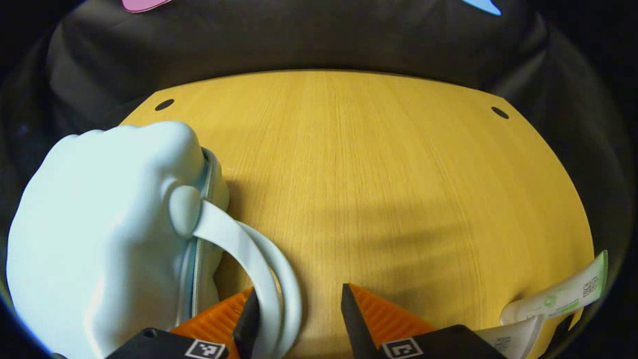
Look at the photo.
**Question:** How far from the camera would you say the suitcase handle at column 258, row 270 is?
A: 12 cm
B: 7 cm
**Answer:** A

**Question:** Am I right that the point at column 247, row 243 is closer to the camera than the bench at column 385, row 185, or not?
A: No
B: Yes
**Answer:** B

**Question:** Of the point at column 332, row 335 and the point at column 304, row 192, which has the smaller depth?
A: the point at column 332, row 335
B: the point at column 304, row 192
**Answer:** A

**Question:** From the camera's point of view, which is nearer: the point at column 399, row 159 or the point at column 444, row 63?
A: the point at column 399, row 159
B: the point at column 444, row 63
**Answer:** A

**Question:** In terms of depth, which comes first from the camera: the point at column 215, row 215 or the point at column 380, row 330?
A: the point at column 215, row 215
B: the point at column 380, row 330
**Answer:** B

